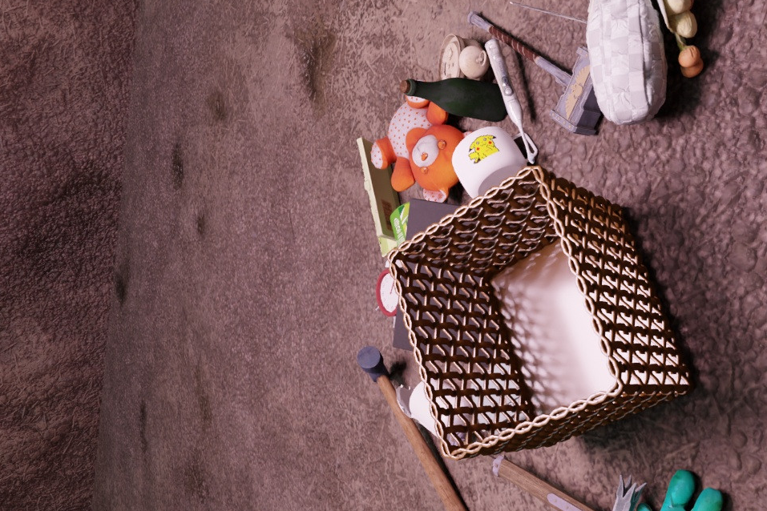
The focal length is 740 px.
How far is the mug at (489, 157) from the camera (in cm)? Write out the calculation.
Endpoints: (456, 175), (513, 140)
Physical size ≈ 9.6 cm
Apparent size = √((513 − 456)² + (175 − 140)²) = 67 px
Distance = focal length × physical size ÷ apparent size = 740 × 9.6 ÷ 67 = 106.0 cm
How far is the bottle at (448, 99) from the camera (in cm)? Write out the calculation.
Endpoints: (401, 88), (505, 104)
Physical size ≈ 14.9 cm
Apparent size = √((505 − 401)² + (104 − 88)²) = 105 px
Distance = focal length × physical size ÷ apparent size = 740 × 14.9 ÷ 105 = 105.0 cm
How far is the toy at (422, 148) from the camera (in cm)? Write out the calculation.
Endpoints: (447, 113), (394, 190)
Physical size ≈ 14.8 cm
Apparent size = √((447 − 394)² + (190 − 113)²) = 93 px
Distance = focal length × physical size ÷ apparent size = 740 × 14.8 ÷ 93 = 117.8 cm
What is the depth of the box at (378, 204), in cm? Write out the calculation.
Endpoints: (361, 137), (389, 251)
Physical size ≈ 20.7 cm
Apparent size = √((389 − 361)² + (251 − 137)²) = 117 px
Distance = focal length × physical size ÷ apparent size = 740 × 20.7 ÷ 117 = 130.9 cm
